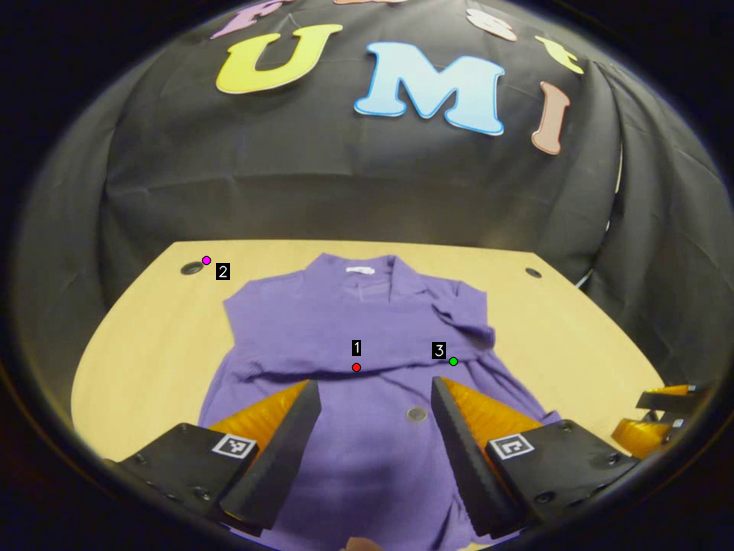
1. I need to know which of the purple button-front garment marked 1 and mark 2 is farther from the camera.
mark 2
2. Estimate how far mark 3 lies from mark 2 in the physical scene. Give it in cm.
54.5
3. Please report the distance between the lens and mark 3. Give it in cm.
28.8
